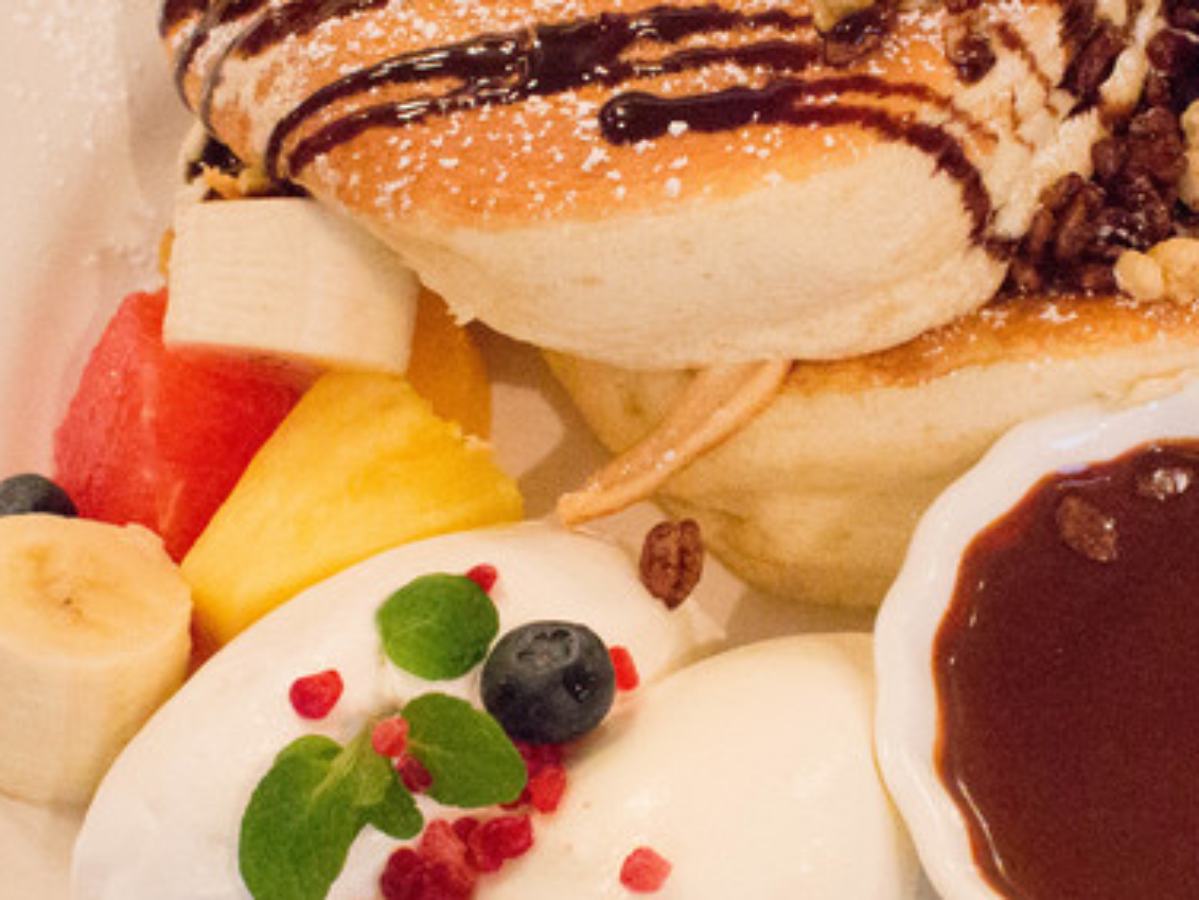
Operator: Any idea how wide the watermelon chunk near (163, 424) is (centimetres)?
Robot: Approximately 3.1 cm.
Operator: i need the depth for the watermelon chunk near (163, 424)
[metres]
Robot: Approximately 0.283 m.
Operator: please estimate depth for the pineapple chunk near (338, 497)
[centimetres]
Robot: Approximately 27.5 cm.
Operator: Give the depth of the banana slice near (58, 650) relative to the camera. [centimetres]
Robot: Approximately 25.4 cm.
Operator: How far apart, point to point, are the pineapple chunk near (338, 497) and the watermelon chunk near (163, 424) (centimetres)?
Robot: Approximately 2.6 cm.
